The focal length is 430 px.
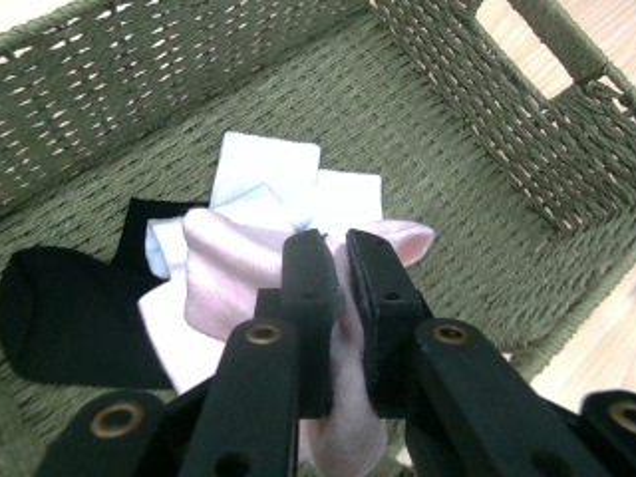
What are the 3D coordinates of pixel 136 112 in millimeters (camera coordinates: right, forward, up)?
(-120, 277, 83)

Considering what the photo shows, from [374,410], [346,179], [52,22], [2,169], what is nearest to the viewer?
[374,410]

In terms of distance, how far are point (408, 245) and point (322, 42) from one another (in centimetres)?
24.5

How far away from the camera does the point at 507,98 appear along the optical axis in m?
0.318

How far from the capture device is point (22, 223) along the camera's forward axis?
265 mm

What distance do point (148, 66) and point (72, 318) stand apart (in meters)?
0.157

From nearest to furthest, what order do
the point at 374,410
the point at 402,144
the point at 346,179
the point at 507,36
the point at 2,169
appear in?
the point at 374,410 → the point at 2,169 → the point at 346,179 → the point at 402,144 → the point at 507,36

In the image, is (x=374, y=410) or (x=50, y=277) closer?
(x=374, y=410)

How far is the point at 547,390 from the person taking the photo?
32.3cm

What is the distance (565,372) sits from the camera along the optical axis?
33.0 centimetres

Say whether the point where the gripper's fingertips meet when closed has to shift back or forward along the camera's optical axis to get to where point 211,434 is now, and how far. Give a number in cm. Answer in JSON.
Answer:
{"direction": "back", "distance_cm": 6.3}

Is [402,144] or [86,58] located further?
[402,144]

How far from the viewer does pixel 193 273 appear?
0.513ft

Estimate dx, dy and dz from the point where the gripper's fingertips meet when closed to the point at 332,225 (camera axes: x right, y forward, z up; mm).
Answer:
(7, 187, 16)

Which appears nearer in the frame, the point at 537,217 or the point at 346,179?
the point at 346,179

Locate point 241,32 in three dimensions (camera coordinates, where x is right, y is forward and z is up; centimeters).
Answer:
(-5.1, 28.6, 13.8)

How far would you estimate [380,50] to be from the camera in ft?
1.191

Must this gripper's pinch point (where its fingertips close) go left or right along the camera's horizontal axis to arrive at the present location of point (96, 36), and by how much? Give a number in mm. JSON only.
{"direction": "left", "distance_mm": 114}

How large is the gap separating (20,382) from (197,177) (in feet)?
0.543

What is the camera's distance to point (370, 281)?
88 millimetres

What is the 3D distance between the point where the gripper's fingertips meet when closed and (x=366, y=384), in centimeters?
3.4

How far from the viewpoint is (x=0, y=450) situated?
18.8 cm

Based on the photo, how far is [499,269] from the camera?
0.333 metres

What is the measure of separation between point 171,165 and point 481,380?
276mm

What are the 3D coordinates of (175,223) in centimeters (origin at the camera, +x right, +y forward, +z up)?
(-8.4, 25.2, 0.9)

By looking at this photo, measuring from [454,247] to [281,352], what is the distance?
0.284 m

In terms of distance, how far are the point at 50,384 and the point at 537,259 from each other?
0.344 m
